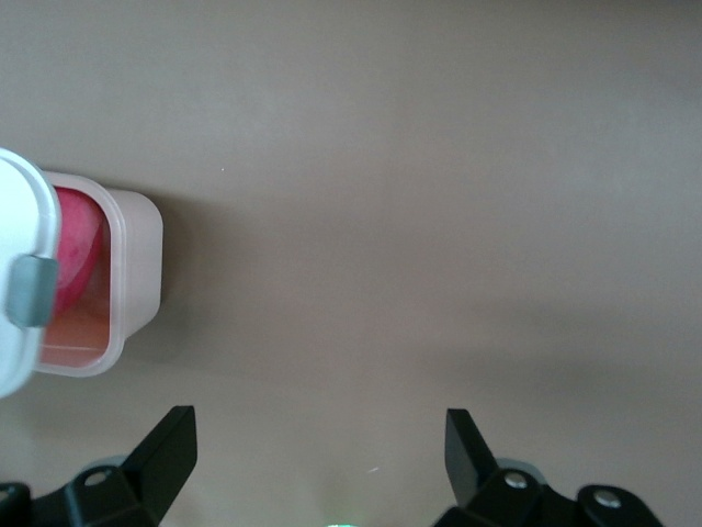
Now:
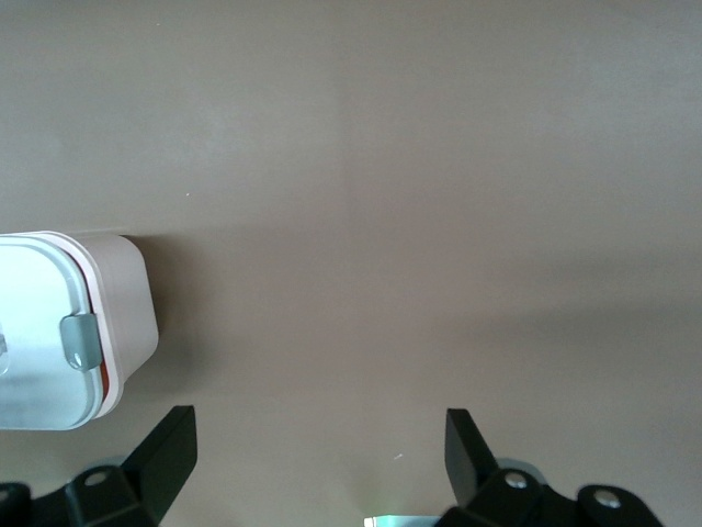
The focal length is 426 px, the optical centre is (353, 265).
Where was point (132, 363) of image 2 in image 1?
[133, 325]
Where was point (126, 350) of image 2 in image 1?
[131, 310]
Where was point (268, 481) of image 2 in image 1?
[236, 469]
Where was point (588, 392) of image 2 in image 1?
[569, 442]
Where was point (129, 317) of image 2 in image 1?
[140, 279]
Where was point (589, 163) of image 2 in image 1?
[618, 225]
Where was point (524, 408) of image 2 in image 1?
[505, 446]
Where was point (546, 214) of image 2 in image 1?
[568, 265]
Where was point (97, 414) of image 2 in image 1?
[88, 370]
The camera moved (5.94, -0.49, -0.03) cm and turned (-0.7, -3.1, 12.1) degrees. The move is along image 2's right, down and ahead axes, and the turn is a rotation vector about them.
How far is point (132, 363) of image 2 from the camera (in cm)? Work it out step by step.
In image 1: (133, 325)
Lens distortion: small
With the camera's turn undone = (133, 325) rotated by (0.7, 3.1, -12.1) degrees = (178, 359)
Disparity in x = 178 - 132 = 46 px
Pixels from centre = 178 - 353 = -175 px
Depth = (focal length × move right - pixels from centre × move ahead) / disparity = (426 × 5.94 - (-175) × (-0.03)) / 46 = (2530.44 - 5.25) / 46 = 2525.19 / 46 = 54.9 cm
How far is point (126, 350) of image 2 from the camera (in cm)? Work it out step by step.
In image 1: (131, 310)
Lens distortion: small
With the camera's turn undone = (131, 310) rotated by (0.7, 3.1, -12.1) degrees = (173, 346)
Disparity in x = 173 - 126 = 47 px
Pixels from centre = 173 - 353 = -180 px
Depth = (focal length × move right - pixels from centre × move ahead) / disparity = (426 × 5.94 - (-180) × (-0.03)) / 47 = (2530.44 - 5.4) / 47 = 2525.04 / 47 = 53.7 cm
